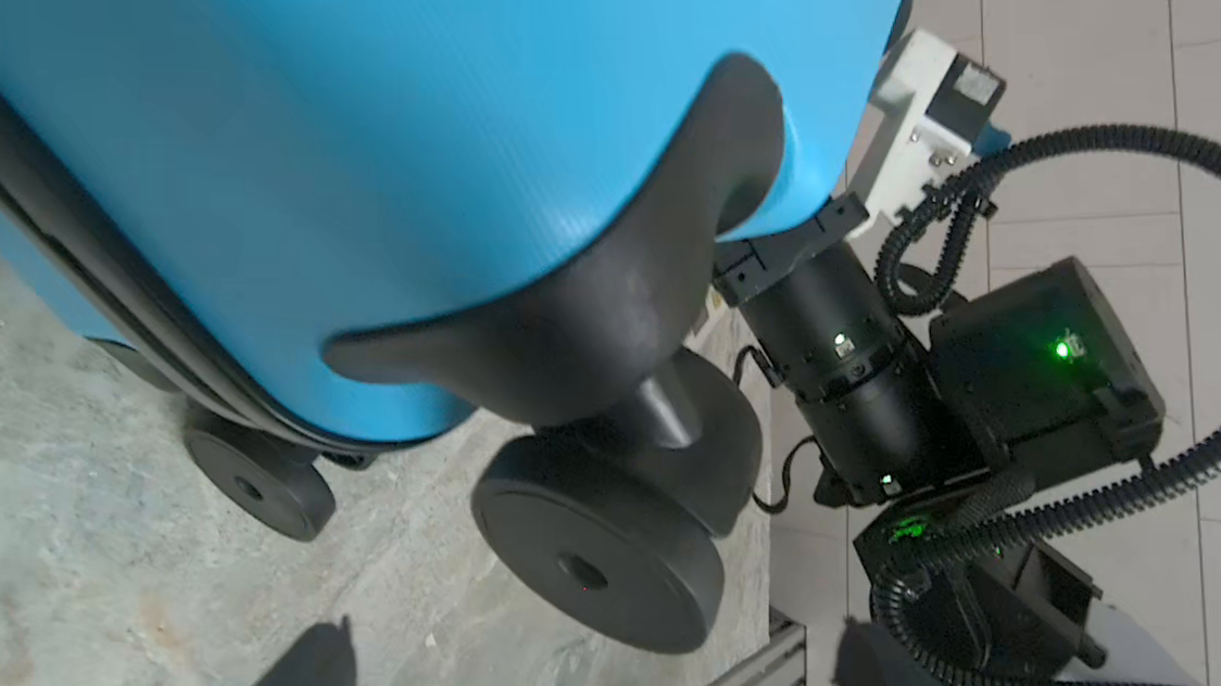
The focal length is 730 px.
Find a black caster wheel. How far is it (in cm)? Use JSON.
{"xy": [261, 468], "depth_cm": 24.8}
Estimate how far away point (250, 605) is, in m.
0.284
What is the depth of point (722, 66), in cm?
11.9
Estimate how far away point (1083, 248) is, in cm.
62.0
